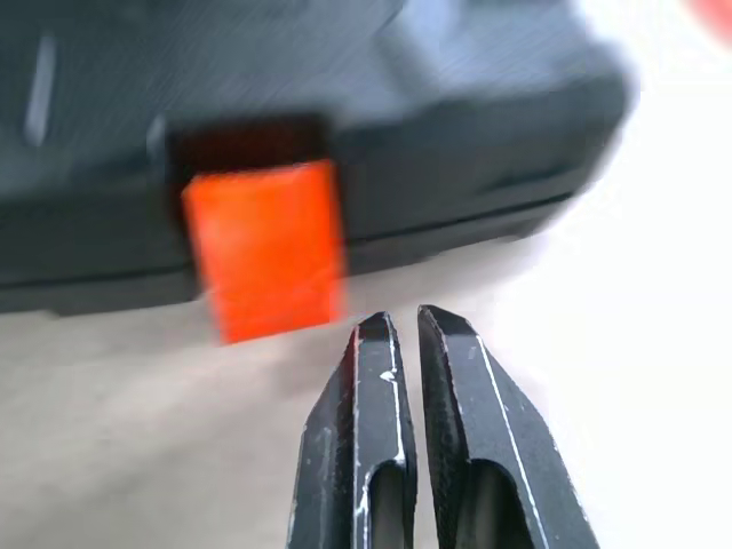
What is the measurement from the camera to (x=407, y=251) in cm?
13.8

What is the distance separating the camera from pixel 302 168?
0.088m

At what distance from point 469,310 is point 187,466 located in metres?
0.088

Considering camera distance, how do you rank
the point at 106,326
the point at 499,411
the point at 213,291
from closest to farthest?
the point at 499,411 < the point at 213,291 < the point at 106,326

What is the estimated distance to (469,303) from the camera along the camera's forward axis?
13.9 cm

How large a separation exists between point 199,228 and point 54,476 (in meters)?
0.070

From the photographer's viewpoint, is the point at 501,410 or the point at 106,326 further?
the point at 106,326

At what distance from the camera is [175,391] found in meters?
0.114

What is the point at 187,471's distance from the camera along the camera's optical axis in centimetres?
10.7

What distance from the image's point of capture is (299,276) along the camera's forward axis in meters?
0.100

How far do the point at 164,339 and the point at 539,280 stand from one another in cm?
11.5

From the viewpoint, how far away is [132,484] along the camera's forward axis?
10.4 centimetres

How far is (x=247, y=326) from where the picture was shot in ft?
0.345

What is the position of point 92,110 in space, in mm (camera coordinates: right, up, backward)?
(-50, 30, -84)

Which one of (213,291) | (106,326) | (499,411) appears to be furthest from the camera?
(106,326)

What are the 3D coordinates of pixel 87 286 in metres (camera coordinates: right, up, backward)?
(-0.064, -0.003, -0.106)

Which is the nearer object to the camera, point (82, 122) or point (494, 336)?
point (82, 122)

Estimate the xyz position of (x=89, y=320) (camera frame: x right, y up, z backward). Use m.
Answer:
(-0.070, -0.012, -0.117)

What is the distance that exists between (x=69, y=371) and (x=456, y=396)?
9.9cm

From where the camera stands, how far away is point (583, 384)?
13.2 centimetres

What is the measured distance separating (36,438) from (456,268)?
0.121 meters

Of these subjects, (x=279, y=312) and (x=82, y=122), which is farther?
(x=279, y=312)

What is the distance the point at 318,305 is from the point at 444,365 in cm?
4.3
